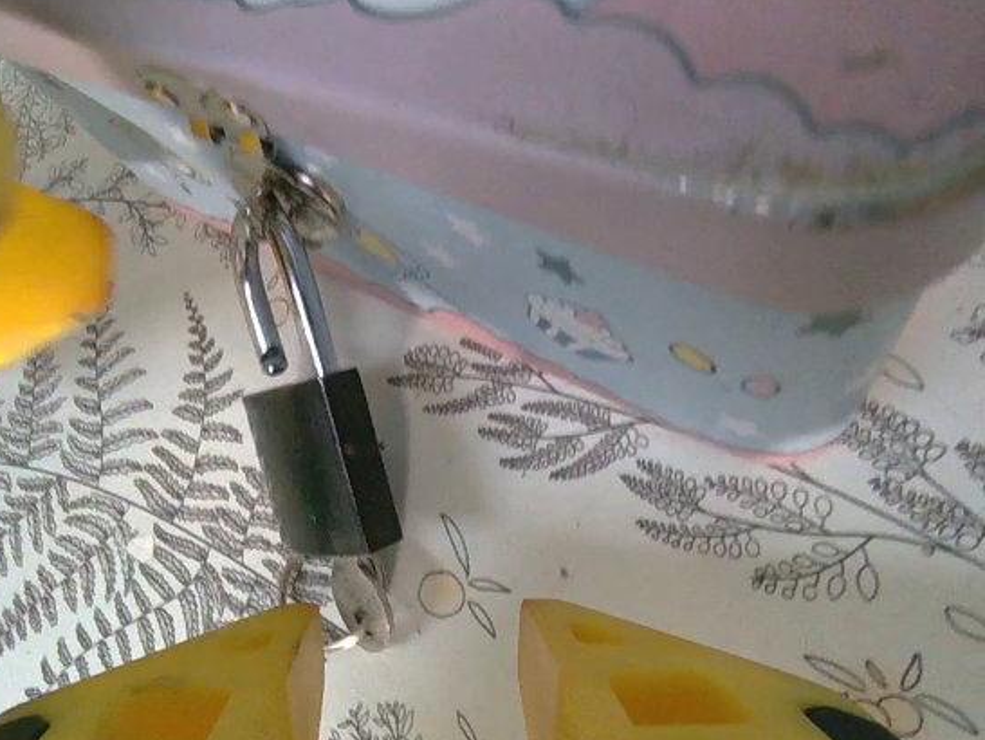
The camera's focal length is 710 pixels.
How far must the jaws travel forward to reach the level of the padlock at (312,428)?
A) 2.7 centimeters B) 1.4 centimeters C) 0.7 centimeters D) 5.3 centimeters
A)
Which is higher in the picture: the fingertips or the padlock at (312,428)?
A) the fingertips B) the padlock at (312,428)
B)
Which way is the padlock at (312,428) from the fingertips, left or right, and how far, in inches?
0.7 inches left.
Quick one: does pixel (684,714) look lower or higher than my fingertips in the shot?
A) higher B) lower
B)
